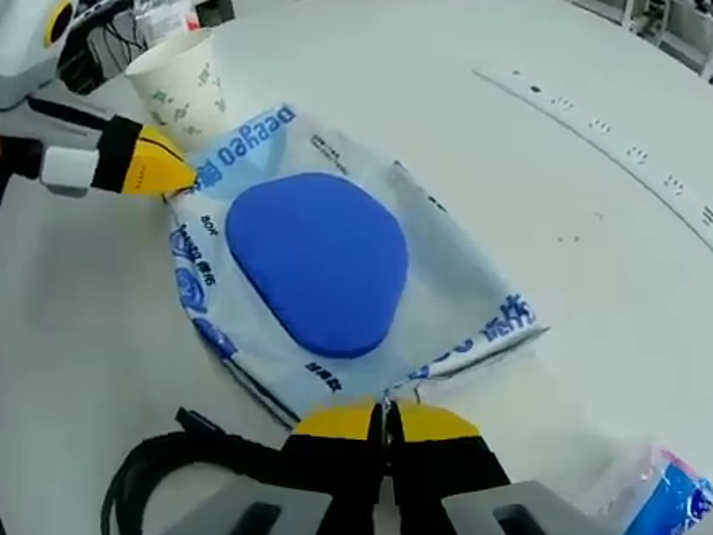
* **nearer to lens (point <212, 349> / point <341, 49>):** point <212, 349>
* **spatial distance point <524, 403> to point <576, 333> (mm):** 45
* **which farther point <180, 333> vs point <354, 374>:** point <180, 333>
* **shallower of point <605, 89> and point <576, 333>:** point <576, 333>
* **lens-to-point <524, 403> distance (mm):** 126
